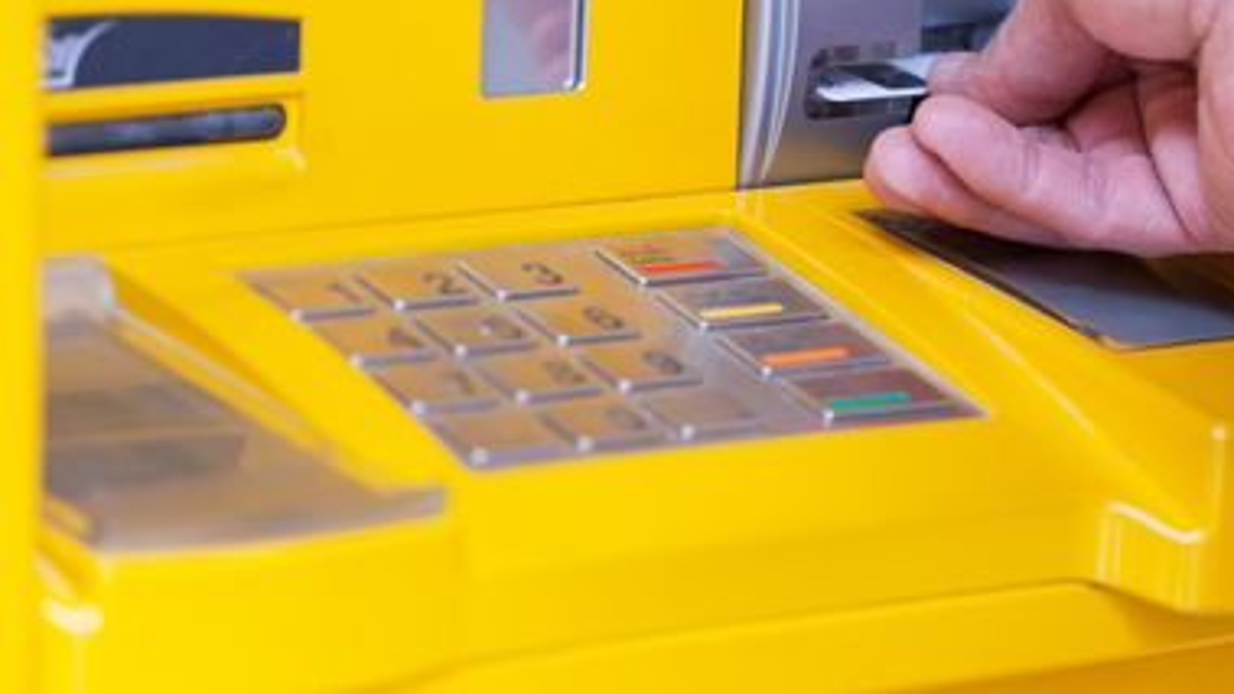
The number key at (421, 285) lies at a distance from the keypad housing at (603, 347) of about 42 mm.
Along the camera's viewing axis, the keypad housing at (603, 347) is 879 mm out.
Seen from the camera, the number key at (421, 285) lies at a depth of 898 mm.
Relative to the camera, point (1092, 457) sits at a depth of 872 mm.
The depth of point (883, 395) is 875 mm.
